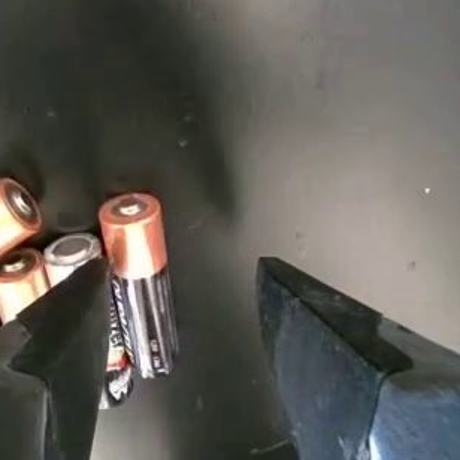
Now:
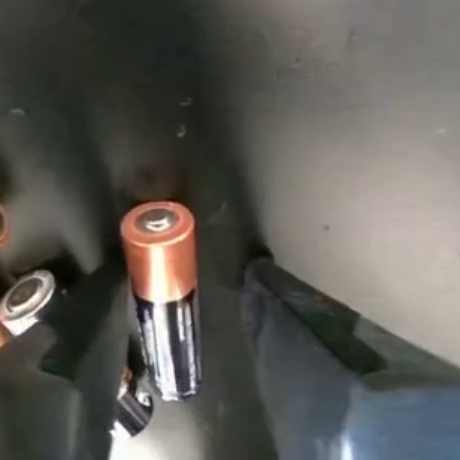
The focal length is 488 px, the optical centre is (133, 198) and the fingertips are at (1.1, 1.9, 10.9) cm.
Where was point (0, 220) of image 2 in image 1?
[35, 211]
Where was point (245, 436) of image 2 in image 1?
[217, 425]
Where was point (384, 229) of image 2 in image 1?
[345, 240]
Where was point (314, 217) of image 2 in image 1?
[288, 225]
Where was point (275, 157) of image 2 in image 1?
[255, 171]
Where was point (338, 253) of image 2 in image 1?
[308, 259]
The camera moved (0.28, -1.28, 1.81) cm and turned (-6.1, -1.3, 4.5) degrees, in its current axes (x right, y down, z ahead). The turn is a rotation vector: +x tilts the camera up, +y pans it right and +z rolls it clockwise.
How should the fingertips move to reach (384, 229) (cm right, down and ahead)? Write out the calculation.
Same point in image 1: (345, 240)
Lens distortion: small
Corrected for the turn = (345, 240) rotated by (6.1, 1.3, -4.5) degrees = (359, 171)
Shift in y = 171 - 229 = -58 px
Pixels from centre = 171 - 198 = -27 px
Depth = (focal length * move down - pixels from centre * move ahead) / shift = (488 * (-1.28) - (-27) * 1.81) / (-58) = (-624.64 - (-48.87)) / (-58) = -575.77 / (-58) = 9.9 cm
Right of the camera = (x - centre x) * depth / focal length = (384 - 133) * 9.9 / 488 = 5.1 cm
Down from the camera = (y - centre y) * depth / focal length = (229 - 198) * 9.9 / 488 = 0.6 cm
From the fingertips = (right, down, depth) - fingertips = (5.1, 0.6, 9.9) - (1.1, 1.9, 10.9) = (4.0, -1.3, -1.0) cm
Between the fingers? maybe
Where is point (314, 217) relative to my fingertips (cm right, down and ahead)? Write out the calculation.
Same point in image 1: (288, 225)
Lens distortion: small
Corrected for the turn = (288, 225) rotated by (6.1, 1.3, -4.5) degrees = (300, 160)
Shift in y = 160 - 217 = -57 px
Pixels from centre = 160 - 198 = -38 px
Depth = (focal length * move down - pixels from centre * move ahead) / shift = (488 * (-1.28) - (-38) * 1.81) / (-57) = (-624.64 - (-68.78)) / (-57) = -555.86 / (-57) = 9.8 cm
Right of the camera = (x - centre x) * depth / focal length = (314 - 133) * 9.8 / 488 = 3.6 cm
Down from the camera = (y - centre y) * depth / focal length = (217 - 198) * 9.8 / 488 = 0.4 cm
From the fingertips = (right, down, depth) - fingertips = (3.6, 0.4, 9.8) - (1.1, 1.9, 10.9) = (2.5, -1.5, -1.1) cm
Between the fingers? maybe
